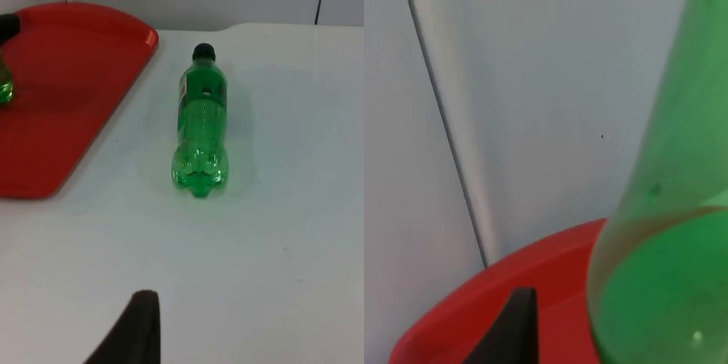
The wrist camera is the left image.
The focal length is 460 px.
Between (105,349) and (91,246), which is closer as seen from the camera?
(105,349)

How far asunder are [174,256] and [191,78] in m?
0.224

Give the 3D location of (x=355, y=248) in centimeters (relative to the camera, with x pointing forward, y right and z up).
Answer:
(45.3, 16.9, -6.5)

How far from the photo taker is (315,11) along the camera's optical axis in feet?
2.338

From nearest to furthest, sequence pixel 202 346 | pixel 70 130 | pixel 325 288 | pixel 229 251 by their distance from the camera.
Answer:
1. pixel 202 346
2. pixel 325 288
3. pixel 229 251
4. pixel 70 130

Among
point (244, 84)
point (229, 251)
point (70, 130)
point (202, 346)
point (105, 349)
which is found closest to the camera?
point (105, 349)

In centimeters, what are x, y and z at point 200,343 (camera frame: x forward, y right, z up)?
(39.5, 1.6, -13.9)

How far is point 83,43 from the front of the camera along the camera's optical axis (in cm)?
71.8

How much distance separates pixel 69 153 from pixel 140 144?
8.6 centimetres

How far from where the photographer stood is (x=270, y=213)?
48.6cm

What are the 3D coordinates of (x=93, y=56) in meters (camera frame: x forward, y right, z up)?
(0.693, -0.131, 0.186)

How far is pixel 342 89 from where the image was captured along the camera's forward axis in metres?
0.618

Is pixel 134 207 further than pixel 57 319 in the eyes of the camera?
Yes

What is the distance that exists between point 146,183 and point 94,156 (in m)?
0.080

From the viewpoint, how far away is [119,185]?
0.523 m

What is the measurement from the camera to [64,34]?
0.737 meters

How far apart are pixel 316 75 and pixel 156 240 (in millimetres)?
341

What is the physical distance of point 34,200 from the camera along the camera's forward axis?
1.687ft

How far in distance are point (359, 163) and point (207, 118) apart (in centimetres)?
18.1

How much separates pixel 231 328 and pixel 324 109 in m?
0.323

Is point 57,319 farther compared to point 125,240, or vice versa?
point 125,240

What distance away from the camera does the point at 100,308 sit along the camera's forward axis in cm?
42.2

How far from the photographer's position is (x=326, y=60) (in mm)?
664
